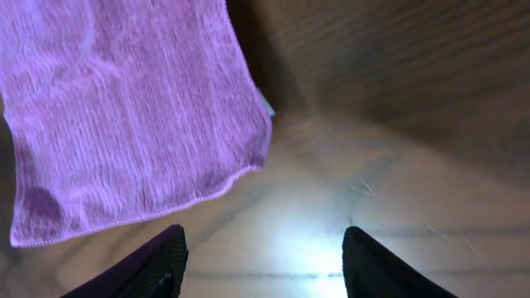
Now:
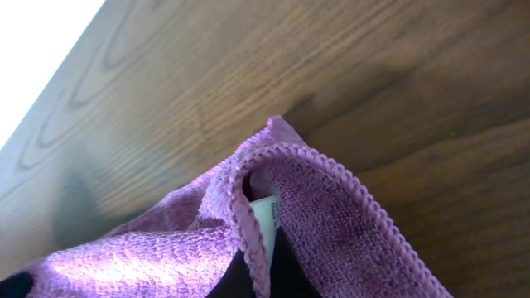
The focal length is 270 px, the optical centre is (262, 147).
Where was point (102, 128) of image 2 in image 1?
out of view
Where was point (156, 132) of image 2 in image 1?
out of view
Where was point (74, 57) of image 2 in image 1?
out of view
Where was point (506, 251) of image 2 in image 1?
out of view
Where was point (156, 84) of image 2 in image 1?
out of view
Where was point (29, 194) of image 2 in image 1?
out of view
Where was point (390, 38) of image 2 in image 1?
out of view
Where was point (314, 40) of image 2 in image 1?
out of view
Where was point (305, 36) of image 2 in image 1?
out of view
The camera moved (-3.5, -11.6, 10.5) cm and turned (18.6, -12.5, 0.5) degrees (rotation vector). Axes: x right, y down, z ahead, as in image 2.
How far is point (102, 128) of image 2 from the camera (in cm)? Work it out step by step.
Same point in image 1: out of view, so can't triangulate
Depth by eye ~ 27.6 cm
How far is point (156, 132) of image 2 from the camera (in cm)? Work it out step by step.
Same point in image 1: out of view, so can't triangulate
Depth by eye ~ 21.6 cm
